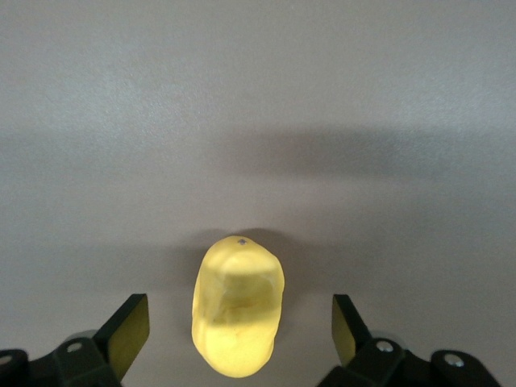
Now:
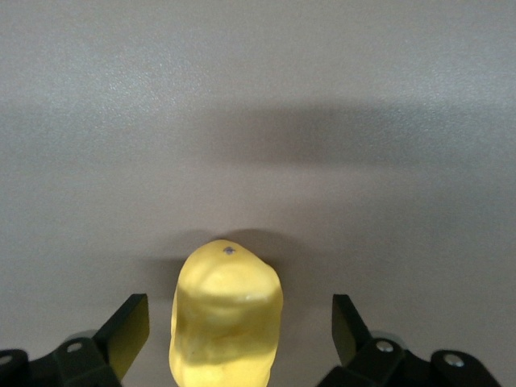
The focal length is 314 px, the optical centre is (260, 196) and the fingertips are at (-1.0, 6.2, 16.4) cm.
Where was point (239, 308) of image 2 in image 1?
[251, 285]
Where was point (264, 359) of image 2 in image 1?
[270, 327]
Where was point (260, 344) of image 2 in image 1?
[267, 314]
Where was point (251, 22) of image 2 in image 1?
[260, 67]
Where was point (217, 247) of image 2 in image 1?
[232, 239]
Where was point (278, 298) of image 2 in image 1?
[280, 281]
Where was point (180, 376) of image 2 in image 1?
[202, 343]
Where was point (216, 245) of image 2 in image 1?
[231, 238]
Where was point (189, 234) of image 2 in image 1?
[208, 232]
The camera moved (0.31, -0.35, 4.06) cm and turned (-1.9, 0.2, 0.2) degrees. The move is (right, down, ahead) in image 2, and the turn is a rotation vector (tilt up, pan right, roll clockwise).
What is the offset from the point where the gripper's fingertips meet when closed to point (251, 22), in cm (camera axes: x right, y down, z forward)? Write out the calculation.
Match in image 1: (260, 67)
Lens distortion: small
Corrected for the turn = (260, 67) rotated by (1.9, -0.2, -0.2) degrees = (258, 55)
Parallax in y = 55 − 22 = 33 px
Pixels from centre = 55 − 196 = -141 px
Depth = (focal length × move down − pixels from centre × move ahead) / parallax = (314 × (-0.35) − (-141) × 4.06) / 33 = (-109.9 − (-572.46)) / 33 = 462.56 / 33 = 14.0 cm
Right of the camera = (x − centre x) × depth / focal length = (251 − 260) × 14.0 / 314 = -0.4 cm
Down from the camera = (y − centre y) × depth / focal length = (22 − 196) × 14.0 / 314 = -7.8 cm
Offset = (right, down, depth) − fingertips = (-0.4, -7.8, 14.0) − (-1.0, 6.2, 16.4) = (0.6, -14.0, -2.4) cm
Between the fingers? no
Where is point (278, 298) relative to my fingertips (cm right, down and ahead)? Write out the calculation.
Match in image 1: (280, 281)
Lens distortion: small
Corrected for the turn = (280, 281) rotated by (1.9, -0.2, -0.2) degrees = (279, 270)
Parallax in y = 270 − 298 = -28 px
Pixels from centre = 270 − 196 = 74 px
Depth = (focal length × move down − pixels from centre × move ahead) / parallax = (314 × (-0.35) − 74 × 4.06) / (-28) = (-109.9 − 300.44) / (-28) = -410.34 / (-28) = 14.7 cm
Right of the camera = (x − centre x) × depth / focal length = (278 − 260) × 14.7 / 314 = 0.8 cm
Down from the camera = (y − centre y) × depth / focal length = (298 − 196) × 14.7 / 314 = 4.8 cm
Offset = (right, down, depth) − fingertips = (0.8, 4.8, 14.7) − (-1.0, 6.2, 16.4) = (1.8, -1.4, -1.7) cm
Between the fingers? maybe
